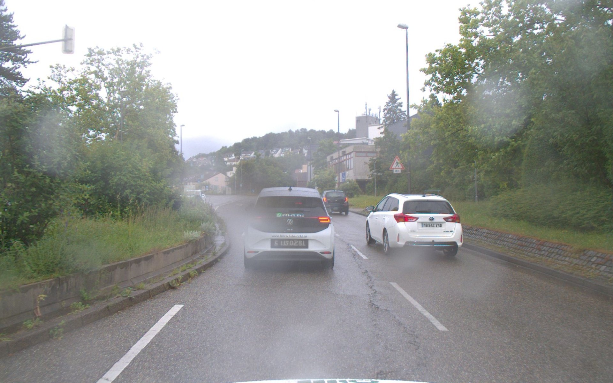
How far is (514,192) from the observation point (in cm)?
1803

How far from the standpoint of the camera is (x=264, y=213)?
9344 millimetres

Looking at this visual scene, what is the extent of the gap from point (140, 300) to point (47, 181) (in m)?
1.88

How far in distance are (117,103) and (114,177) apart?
49.3 metres

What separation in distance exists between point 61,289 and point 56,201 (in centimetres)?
127

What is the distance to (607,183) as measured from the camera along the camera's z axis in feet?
43.3

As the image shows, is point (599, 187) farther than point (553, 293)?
Yes

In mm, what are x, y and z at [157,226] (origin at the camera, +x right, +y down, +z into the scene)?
(-3401, 793, 11412)

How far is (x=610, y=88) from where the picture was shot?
1161 centimetres

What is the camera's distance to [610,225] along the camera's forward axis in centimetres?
1154

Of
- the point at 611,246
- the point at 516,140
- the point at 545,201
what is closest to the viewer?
the point at 611,246

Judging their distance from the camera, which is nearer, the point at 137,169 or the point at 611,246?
the point at 611,246

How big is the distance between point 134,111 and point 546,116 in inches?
1706

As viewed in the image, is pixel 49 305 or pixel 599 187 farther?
pixel 599 187

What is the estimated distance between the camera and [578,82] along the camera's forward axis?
13.1 metres

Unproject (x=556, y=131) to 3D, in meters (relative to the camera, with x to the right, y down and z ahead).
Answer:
(6.53, -1.46, 13.76)

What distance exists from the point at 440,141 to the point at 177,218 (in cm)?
1785

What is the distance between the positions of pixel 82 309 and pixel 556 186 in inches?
521

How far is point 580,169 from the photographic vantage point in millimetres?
13604

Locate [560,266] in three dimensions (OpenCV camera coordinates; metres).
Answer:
(4.80, 1.43, 9.92)

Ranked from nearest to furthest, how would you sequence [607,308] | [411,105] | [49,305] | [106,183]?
1. [49,305]
2. [607,308]
3. [106,183]
4. [411,105]

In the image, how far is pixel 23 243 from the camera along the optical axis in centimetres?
668

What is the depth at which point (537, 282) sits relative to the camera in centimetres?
900
